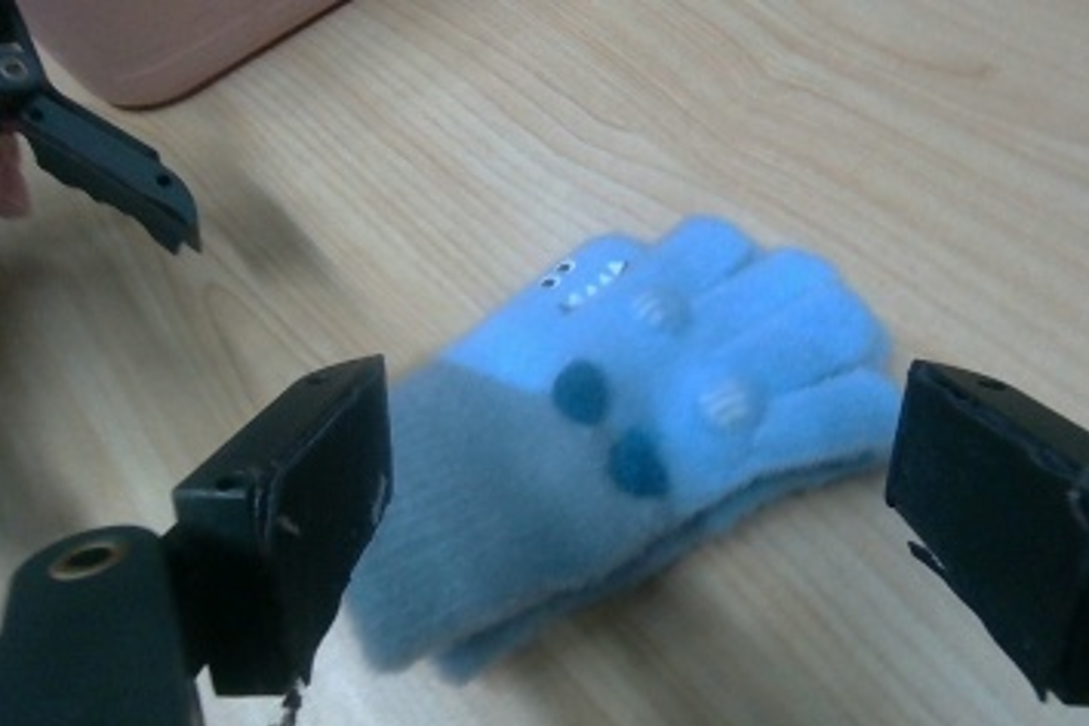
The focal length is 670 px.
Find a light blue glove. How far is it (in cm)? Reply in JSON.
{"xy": [669, 392], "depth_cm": 14.5}
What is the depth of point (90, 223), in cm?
22.0
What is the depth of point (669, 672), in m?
0.140
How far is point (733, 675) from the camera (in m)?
0.139
